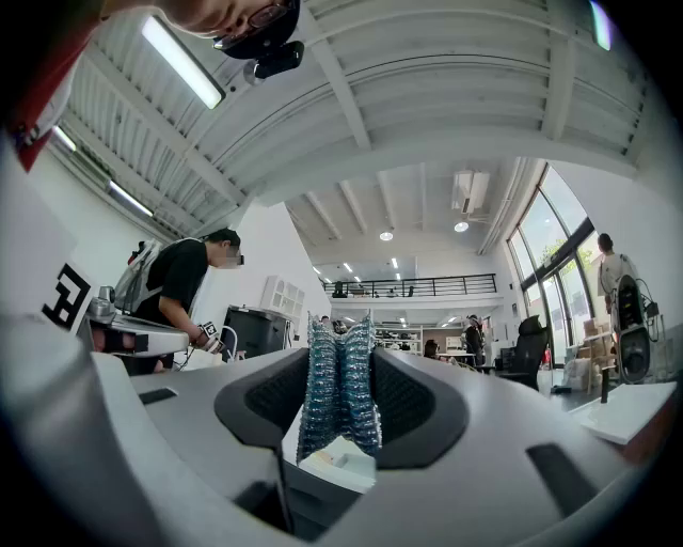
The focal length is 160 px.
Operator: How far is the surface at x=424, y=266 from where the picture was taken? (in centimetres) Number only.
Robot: 532.6
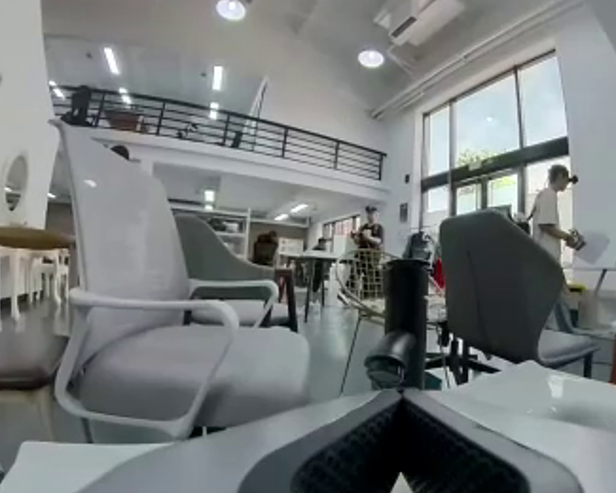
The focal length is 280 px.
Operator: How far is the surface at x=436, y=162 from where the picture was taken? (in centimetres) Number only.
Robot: 493.1
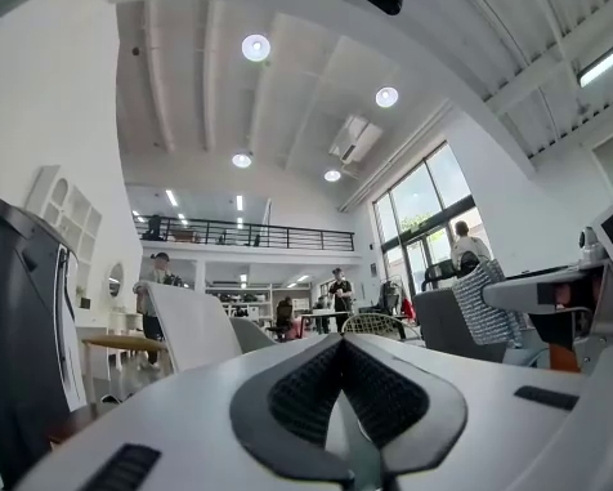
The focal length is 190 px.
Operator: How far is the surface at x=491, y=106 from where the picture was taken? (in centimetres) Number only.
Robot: 108.1
